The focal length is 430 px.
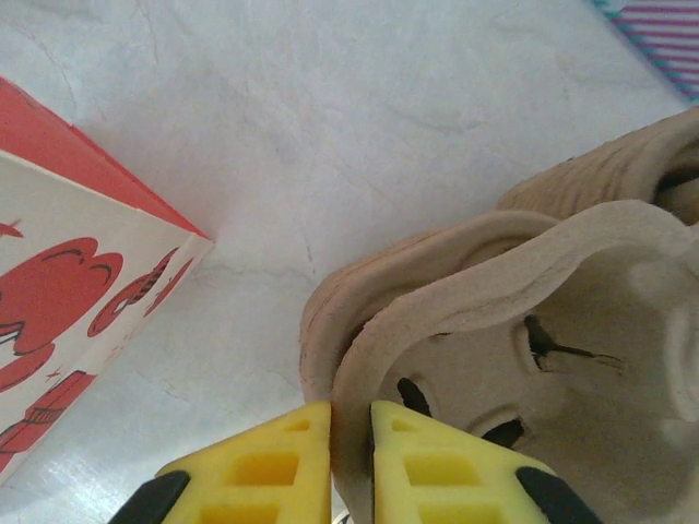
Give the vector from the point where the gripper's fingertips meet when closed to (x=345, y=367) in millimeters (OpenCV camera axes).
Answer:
(-1, -14, -4)

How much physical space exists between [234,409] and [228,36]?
0.227 metres

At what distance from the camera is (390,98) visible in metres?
0.273

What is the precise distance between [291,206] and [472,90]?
0.467ft

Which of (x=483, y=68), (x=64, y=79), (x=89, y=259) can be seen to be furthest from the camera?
(x=483, y=68)

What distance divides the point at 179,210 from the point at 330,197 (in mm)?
90

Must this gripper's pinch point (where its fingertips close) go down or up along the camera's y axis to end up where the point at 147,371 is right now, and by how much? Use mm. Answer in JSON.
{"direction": "down", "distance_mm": 28}

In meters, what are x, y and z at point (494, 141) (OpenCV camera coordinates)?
(0.098, -0.080, 0.281)

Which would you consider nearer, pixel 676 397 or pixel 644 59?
pixel 676 397

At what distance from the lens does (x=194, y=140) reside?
0.844 feet

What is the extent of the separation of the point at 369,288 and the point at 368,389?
25 millimetres

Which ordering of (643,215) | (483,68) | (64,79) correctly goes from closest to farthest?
(643,215) < (64,79) < (483,68)

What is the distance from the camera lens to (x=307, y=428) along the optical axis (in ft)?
0.258

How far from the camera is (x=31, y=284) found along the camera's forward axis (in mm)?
106

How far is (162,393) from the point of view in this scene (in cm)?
24.8

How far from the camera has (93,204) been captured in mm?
103

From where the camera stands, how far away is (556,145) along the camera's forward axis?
0.940 feet

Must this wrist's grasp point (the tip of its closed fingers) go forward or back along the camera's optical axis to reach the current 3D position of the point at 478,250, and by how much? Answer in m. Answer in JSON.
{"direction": "forward", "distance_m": 0.020}

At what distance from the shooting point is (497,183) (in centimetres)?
28.0

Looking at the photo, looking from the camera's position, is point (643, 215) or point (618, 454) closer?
point (643, 215)

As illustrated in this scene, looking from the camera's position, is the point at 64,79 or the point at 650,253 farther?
the point at 64,79

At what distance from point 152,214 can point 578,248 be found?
124 mm

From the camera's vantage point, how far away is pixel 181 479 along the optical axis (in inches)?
2.41

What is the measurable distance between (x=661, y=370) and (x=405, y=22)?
0.252 meters

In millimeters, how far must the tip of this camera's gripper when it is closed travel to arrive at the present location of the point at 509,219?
65

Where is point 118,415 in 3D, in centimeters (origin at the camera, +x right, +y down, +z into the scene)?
(-13.0, 8.7, 24.5)

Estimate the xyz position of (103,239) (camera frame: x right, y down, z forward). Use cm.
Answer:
(-6.9, -0.7, 12.2)
